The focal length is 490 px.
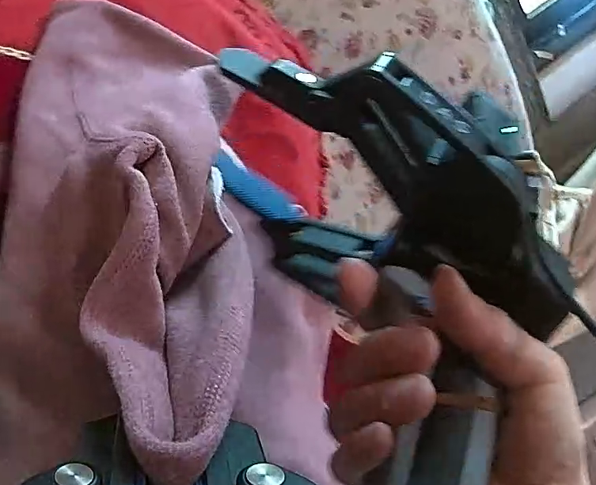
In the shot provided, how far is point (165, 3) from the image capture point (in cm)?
29.6

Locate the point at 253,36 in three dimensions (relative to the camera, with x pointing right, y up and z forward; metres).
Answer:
(-0.027, 0.160, 0.357)

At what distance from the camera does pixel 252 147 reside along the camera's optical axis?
355 millimetres

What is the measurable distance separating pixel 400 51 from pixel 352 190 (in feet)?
0.600

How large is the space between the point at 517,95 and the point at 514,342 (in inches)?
26.93

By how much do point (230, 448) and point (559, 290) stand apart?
144 millimetres

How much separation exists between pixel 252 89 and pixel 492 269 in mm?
117

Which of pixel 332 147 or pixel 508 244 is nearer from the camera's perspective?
pixel 508 244

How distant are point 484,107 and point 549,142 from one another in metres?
1.144

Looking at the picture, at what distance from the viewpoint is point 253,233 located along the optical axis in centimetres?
26.0

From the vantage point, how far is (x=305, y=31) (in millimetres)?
490

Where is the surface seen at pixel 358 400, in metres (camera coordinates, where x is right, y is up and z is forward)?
(0.025, -0.058, 0.176)

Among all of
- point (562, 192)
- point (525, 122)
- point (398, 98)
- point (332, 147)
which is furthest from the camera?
point (562, 192)

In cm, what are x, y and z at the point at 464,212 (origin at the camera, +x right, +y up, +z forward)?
(6.4, 1.2, 17.9)

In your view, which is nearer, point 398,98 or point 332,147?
point 398,98

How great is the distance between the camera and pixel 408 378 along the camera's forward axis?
0.544ft

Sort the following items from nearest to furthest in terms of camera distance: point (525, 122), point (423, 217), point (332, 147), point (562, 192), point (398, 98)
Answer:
1. point (398, 98)
2. point (423, 217)
3. point (332, 147)
4. point (525, 122)
5. point (562, 192)

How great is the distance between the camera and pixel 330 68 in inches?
20.62

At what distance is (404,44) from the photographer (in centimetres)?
55.5

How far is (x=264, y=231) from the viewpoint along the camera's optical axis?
0.858 feet

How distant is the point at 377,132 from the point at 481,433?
0.119m

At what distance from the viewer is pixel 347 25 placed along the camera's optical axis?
1.674 ft

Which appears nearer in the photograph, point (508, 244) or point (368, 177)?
point (508, 244)
